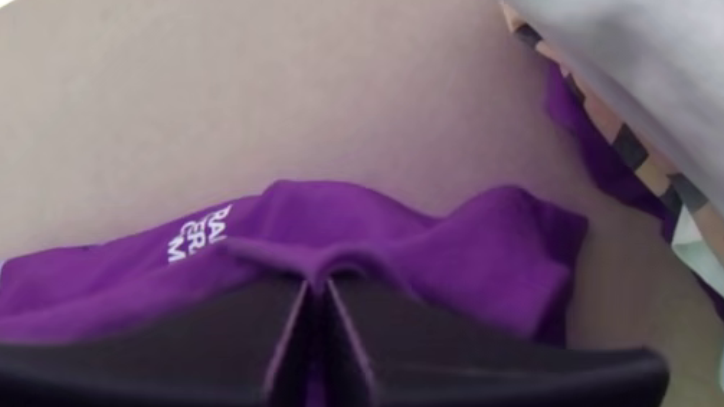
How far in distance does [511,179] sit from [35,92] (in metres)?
0.245

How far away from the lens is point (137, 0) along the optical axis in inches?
8.37

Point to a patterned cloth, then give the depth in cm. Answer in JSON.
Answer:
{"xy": [635, 157], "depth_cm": 15.6}

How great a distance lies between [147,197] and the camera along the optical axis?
0.699 ft

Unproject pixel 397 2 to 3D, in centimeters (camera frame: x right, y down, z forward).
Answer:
(1.6, -8.4, 19.5)

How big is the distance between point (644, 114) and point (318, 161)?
0.434 feet

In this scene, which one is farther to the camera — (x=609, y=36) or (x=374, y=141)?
(x=374, y=141)

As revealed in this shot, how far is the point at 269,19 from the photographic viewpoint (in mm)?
203

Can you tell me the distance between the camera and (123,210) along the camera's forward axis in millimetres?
215

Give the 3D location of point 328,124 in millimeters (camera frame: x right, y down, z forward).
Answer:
(-13, -32, 200)

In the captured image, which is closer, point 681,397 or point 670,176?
point 670,176

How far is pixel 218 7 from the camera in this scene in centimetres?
20.6

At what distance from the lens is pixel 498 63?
7.46 inches

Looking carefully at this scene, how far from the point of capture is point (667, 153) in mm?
107

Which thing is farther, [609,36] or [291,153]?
[291,153]

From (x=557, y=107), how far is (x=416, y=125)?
57 millimetres

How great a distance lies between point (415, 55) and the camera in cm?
19.5
